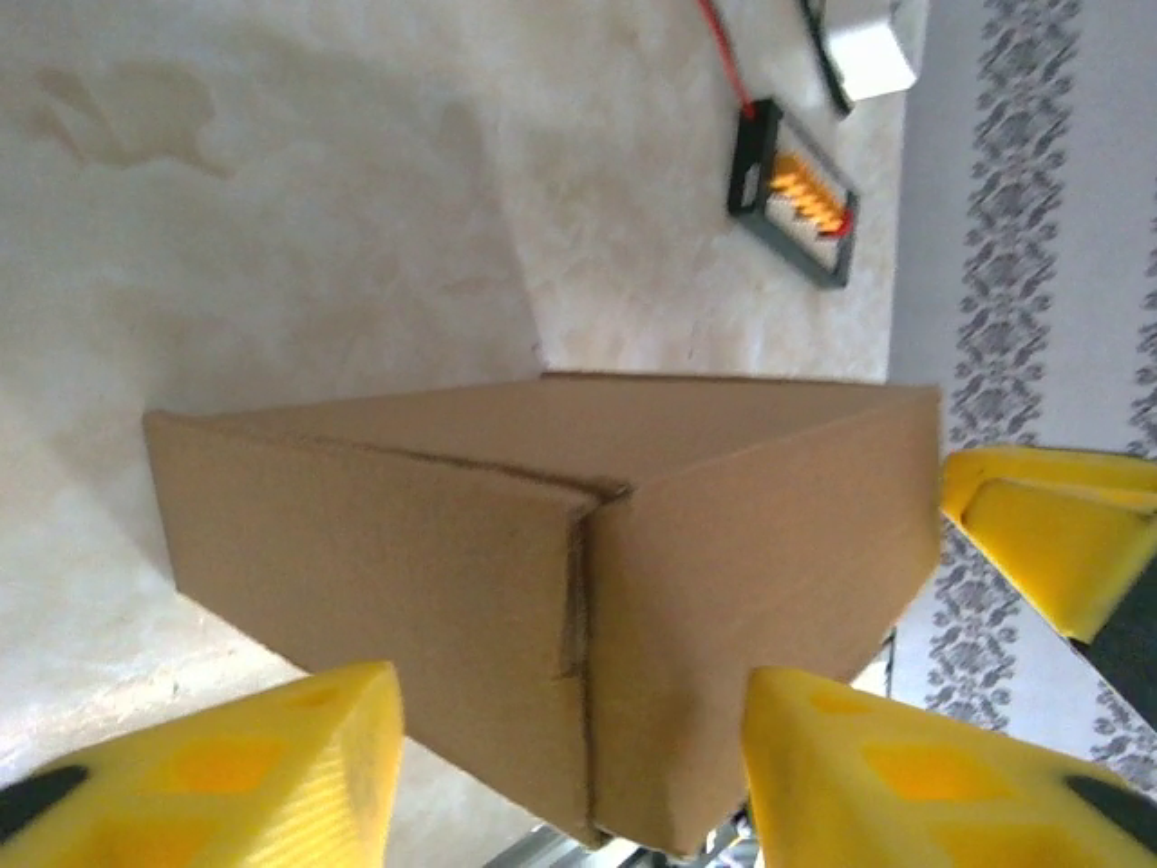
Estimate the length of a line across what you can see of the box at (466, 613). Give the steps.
Real size ≈ 16.6 cm
Edge pixels: (219, 613), (899, 613)
Apparent size = 899 - 219 = 680 px
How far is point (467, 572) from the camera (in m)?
0.103
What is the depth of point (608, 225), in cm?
32.0
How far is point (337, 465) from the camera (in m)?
0.125
